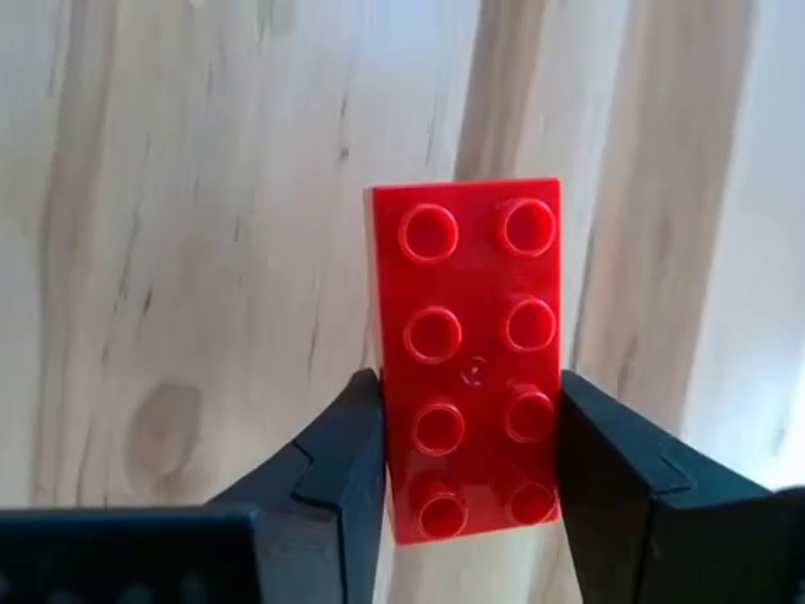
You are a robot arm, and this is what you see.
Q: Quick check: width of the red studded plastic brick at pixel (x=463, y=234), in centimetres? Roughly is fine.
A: 3 cm
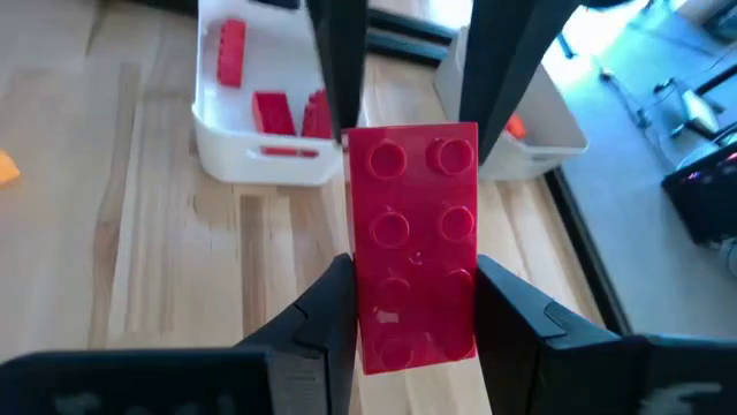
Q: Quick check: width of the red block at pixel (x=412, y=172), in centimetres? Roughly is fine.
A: 3 cm
